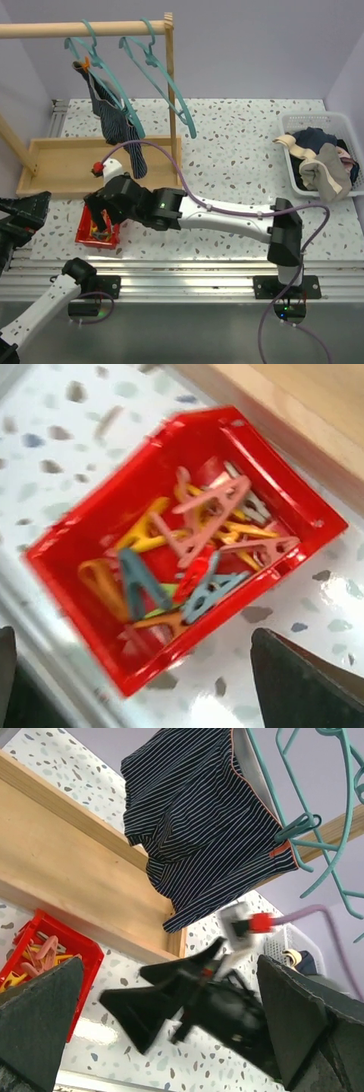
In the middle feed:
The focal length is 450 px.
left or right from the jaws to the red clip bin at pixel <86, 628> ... left
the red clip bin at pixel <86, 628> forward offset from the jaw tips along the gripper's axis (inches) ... 3.1
